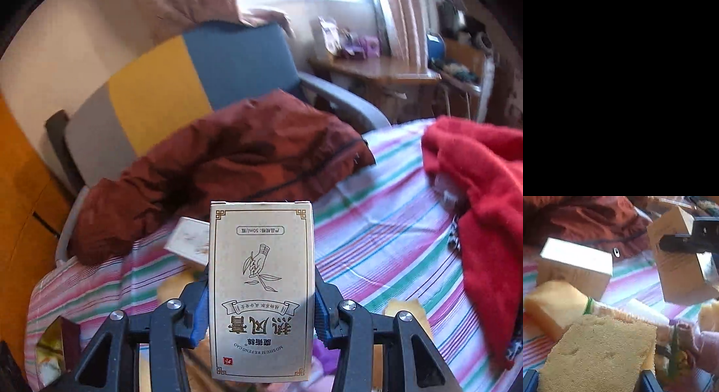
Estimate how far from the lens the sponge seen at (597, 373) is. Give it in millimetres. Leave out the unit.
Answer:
107
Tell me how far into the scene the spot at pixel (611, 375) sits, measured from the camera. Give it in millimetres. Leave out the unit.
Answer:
106
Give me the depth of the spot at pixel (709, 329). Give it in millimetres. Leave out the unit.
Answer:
261
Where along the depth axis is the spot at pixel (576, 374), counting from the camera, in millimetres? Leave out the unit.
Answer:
106
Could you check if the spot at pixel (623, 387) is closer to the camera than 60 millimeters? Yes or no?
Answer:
No.
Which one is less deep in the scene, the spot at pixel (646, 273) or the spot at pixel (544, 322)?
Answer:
spot at pixel (544, 322)
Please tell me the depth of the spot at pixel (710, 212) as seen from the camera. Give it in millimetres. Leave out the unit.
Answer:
1559
